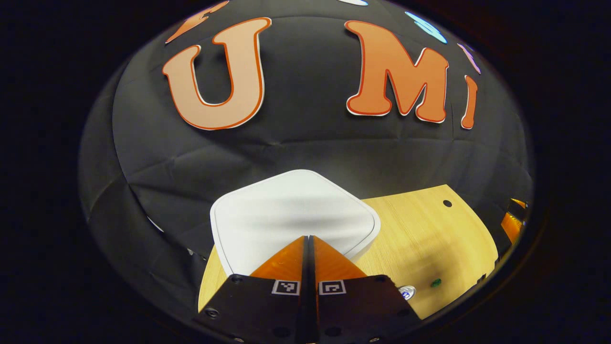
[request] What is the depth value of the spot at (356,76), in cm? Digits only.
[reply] 25.6
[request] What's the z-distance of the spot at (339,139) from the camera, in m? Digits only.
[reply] 0.367
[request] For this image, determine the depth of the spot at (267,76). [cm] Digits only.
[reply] 24.9
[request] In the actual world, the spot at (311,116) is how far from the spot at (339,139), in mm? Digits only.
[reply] 96
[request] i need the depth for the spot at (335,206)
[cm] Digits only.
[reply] 23.7
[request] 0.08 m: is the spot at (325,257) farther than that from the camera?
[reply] yes
